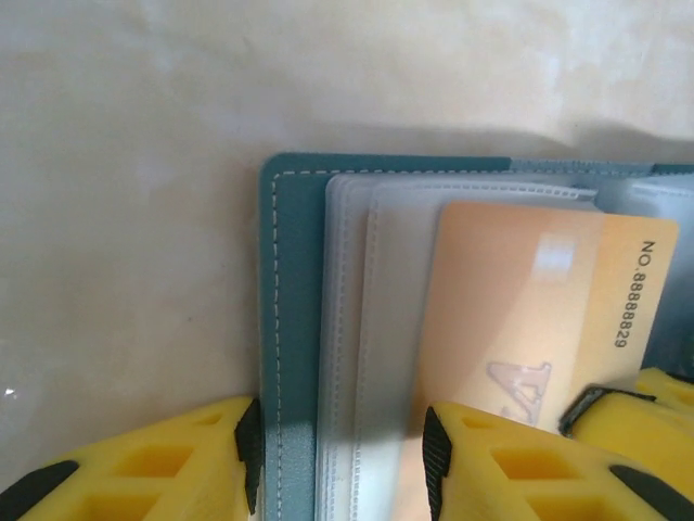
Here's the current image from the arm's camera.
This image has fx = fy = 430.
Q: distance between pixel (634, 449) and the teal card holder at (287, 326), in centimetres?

around 7.9 cm

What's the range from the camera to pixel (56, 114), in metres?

around 0.066 m

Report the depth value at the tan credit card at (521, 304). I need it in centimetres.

around 8.8 cm

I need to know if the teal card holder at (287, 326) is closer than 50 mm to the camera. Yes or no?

no

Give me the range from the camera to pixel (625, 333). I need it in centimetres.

around 9.6 cm

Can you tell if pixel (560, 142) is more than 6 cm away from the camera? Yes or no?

yes

